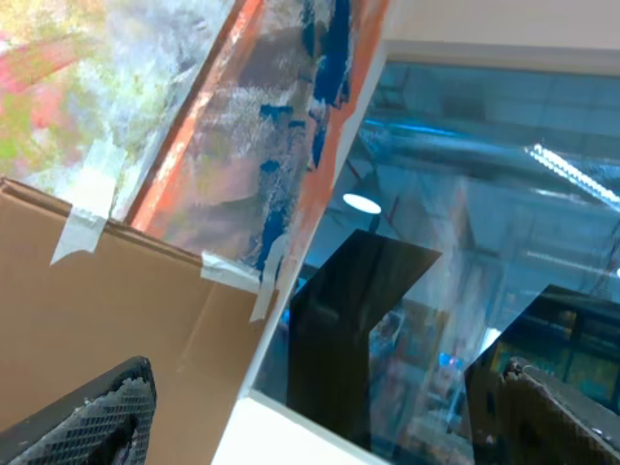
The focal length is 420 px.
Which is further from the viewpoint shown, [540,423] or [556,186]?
[556,186]

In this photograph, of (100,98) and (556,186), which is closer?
(100,98)

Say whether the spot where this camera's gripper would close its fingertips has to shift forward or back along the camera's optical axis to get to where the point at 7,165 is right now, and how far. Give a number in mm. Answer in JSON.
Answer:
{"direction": "forward", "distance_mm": 354}

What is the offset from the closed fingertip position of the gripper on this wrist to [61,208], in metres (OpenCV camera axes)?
(-0.295, -0.062, 0.405)

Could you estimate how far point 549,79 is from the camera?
2.928 ft

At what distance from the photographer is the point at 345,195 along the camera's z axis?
1001mm

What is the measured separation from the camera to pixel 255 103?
728 millimetres

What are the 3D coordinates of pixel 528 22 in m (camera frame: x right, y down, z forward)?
(0.486, -0.466, 0.908)

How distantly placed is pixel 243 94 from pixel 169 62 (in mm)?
148

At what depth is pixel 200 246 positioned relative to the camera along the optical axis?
708 millimetres

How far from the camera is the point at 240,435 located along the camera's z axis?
886mm

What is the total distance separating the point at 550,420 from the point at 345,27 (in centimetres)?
94.5

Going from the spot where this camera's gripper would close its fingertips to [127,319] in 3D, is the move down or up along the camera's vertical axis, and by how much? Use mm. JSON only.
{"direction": "down", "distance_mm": 93}

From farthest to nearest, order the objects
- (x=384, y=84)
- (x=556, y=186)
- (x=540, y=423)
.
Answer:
(x=384, y=84) → (x=556, y=186) → (x=540, y=423)

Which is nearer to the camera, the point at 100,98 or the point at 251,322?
the point at 100,98

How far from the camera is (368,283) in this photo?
91.6cm

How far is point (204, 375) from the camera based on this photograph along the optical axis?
790mm

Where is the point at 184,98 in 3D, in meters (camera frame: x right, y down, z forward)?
(-0.181, -0.192, 0.607)

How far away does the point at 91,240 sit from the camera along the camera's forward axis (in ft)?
1.775

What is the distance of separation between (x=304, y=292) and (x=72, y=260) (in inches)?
20.96

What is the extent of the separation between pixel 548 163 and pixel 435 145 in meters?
0.236

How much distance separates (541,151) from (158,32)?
2.477ft

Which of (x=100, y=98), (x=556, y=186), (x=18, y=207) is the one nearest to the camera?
(x=18, y=207)

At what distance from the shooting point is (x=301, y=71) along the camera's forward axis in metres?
0.806

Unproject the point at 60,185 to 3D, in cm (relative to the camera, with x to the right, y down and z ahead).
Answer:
(-29.4, -5.6, 49.9)

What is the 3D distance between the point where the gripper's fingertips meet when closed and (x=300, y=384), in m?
0.866

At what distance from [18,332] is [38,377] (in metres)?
0.072
